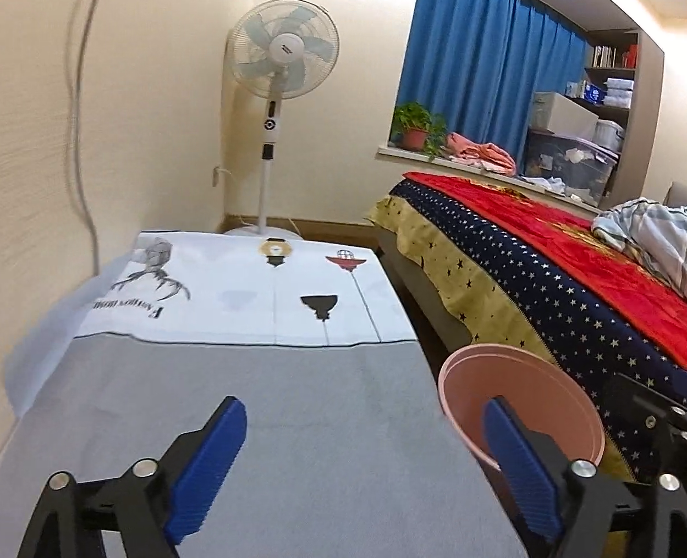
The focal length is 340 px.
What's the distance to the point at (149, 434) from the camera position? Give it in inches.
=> 9.8 inches
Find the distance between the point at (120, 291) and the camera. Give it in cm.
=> 44.5 centimeters
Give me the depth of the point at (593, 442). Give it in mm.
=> 313 millimeters
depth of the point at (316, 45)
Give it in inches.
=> 42.9 inches
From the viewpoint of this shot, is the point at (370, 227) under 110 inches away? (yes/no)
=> Yes
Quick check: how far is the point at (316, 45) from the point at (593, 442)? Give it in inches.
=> 56.5 inches
